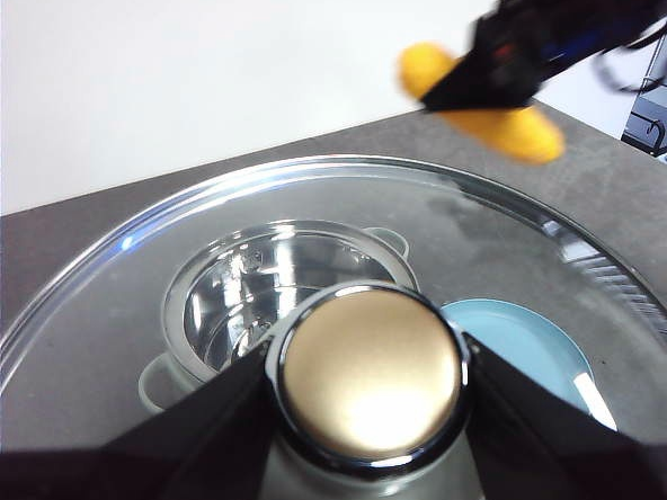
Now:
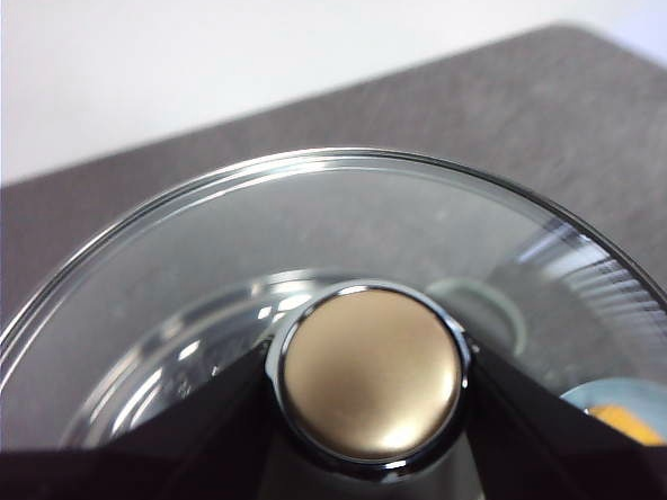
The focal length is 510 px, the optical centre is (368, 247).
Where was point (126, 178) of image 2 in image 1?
[174, 189]
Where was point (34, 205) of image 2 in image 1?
[111, 205]
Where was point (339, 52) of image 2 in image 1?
[325, 108]
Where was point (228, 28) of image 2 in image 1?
[248, 90]
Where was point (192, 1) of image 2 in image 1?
[225, 72]
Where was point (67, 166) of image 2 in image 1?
[132, 181]
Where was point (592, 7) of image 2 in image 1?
hidden
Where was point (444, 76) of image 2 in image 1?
[404, 126]
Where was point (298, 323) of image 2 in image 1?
moved
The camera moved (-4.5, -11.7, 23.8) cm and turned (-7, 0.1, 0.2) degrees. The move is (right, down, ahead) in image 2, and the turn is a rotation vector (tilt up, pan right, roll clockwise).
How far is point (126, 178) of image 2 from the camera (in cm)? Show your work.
Match in image 1: (174, 189)
Lens distortion: small
Without the rotation = (174, 189) rotated by (7, -0.1, -0.2) degrees = (168, 125)
Parallax in y = 125 - 178 = -53 px
Pixels from centre = 125 - 247 = -122 px
Depth = (focal length × move down - pixels from centre × move ahead) / parallax = (510 × (-11.7) - (-122) × 23.8) / (-53) = (-5967 - (-2903.6)) / (-53) = -3063.4 / (-53) = 57.8 cm
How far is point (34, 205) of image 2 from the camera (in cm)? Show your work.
Match in image 1: (111, 205)
Lens distortion: small
Without the rotation = (111, 205) rotated by (7, -0.1, -0.2) degrees = (105, 142)
Parallax in x = 105 - 34 = 71 px
Pixels from centre = 105 - 368 = -263 px
Depth = (focal length × move right - pixels from centre × move ahead) / parallax = (510 × (-4.5) - (-263) × 23.8) / 71 = (-2295 - (-6259.4)) / 71 = 3964.4 / 71 = 55.8 cm
